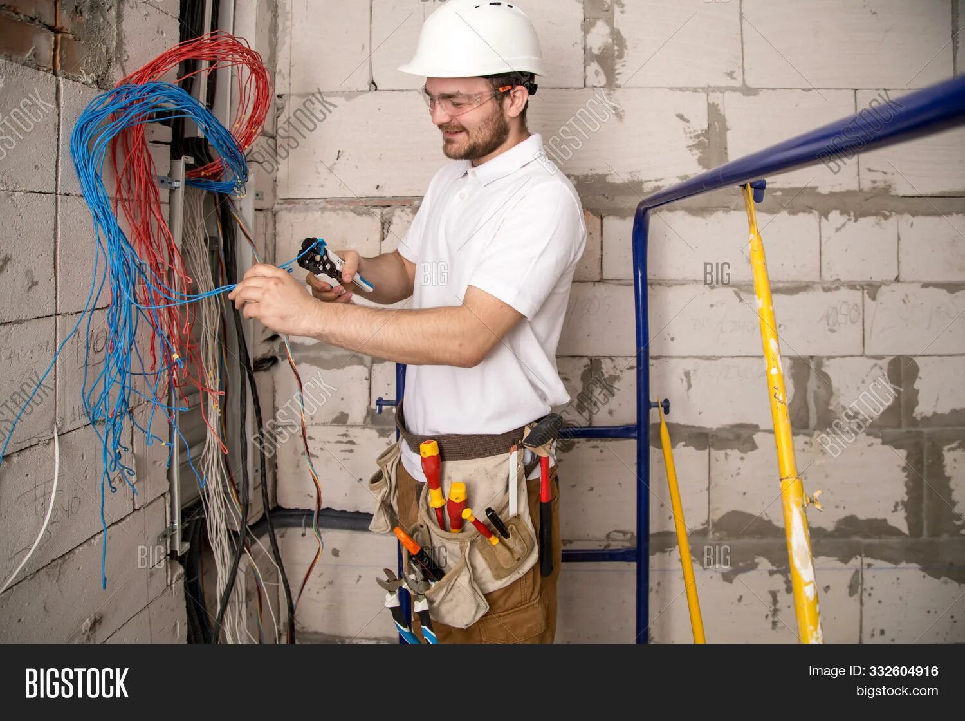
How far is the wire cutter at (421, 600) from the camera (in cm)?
140.0
